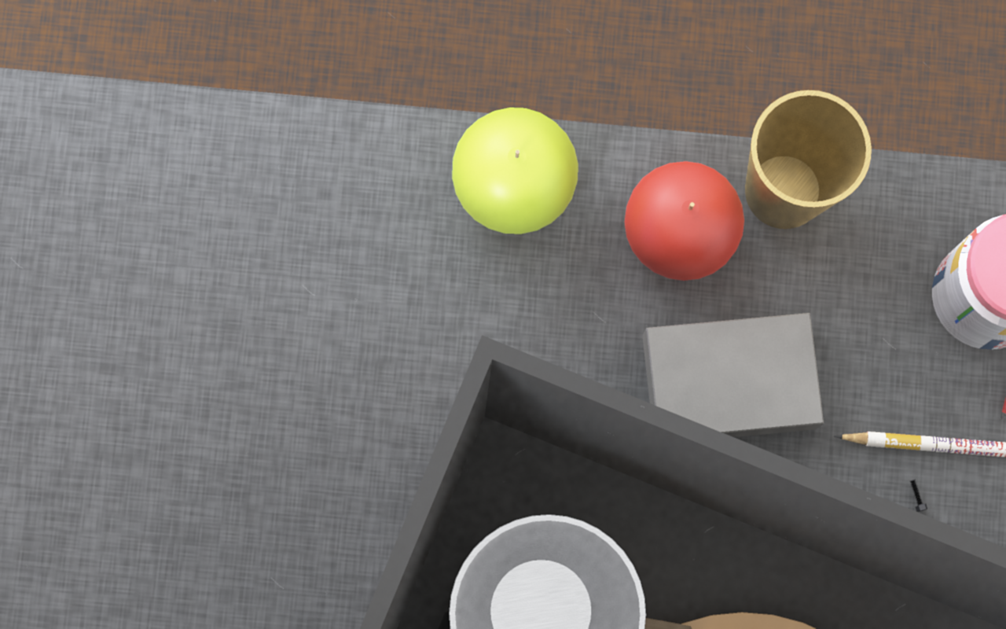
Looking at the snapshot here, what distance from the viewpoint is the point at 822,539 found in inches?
49.59

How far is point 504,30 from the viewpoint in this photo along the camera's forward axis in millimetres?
2337

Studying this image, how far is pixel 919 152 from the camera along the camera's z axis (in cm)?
232.5

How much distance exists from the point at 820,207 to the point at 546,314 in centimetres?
18.9

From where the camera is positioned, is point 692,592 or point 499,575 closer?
point 499,575

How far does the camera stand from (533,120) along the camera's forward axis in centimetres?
130.1

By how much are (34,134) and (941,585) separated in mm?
614

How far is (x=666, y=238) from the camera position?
4.240 feet

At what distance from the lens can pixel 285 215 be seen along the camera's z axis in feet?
4.431

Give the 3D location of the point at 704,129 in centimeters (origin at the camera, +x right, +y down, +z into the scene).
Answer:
(21.5, -19.7, 232.3)

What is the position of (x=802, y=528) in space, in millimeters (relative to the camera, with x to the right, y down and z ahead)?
(172, 123, 1249)

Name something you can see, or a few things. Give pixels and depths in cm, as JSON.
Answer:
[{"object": "bolt", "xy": [918, 498], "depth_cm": 132.5}]

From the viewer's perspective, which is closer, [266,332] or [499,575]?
[499,575]

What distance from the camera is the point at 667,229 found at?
1.291 meters

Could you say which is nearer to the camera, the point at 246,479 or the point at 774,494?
the point at 774,494

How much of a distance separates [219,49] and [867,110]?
69.5 centimetres

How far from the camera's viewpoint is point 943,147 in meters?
2.326

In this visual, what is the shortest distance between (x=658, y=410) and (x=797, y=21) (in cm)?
131.0
